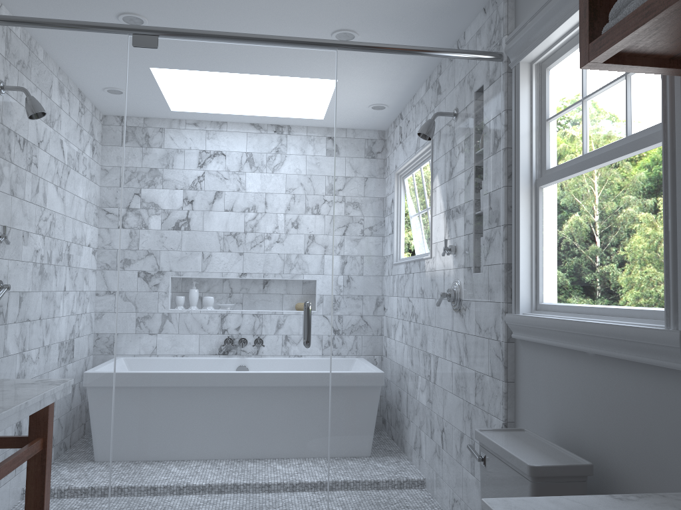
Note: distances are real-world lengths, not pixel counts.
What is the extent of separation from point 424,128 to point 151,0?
3969mm

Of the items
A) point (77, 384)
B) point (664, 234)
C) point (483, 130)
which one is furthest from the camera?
point (483, 130)

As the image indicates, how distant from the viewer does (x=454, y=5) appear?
2.75 metres

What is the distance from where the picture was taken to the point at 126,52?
645 centimetres

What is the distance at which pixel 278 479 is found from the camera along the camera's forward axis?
4.77 m

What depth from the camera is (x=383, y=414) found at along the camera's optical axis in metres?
6.32

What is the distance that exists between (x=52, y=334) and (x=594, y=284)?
35.2 feet

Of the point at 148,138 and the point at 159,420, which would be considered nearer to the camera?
the point at 159,420

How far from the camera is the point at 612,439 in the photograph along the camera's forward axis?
1740 mm

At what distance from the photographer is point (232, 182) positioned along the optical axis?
7.00 m

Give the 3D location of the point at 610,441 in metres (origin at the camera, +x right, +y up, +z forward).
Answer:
(0.80, -0.55, 1.75)

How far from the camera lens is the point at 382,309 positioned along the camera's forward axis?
6.74m

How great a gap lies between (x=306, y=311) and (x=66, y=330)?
4.16 meters

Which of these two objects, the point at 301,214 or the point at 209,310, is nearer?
the point at 209,310

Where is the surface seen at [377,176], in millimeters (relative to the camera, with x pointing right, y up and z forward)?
(467, 998, 7466)

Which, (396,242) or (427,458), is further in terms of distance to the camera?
(396,242)

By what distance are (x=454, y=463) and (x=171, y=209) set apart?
410 centimetres

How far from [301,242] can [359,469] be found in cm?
269

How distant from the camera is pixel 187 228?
21.9 ft

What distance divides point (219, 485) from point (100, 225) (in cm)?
341

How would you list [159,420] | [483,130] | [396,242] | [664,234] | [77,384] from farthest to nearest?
1. [396,242]
2. [483,130]
3. [77,384]
4. [159,420]
5. [664,234]

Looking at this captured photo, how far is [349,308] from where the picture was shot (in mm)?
6617

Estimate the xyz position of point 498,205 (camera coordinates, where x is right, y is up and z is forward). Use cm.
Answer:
(152, 48, 568)
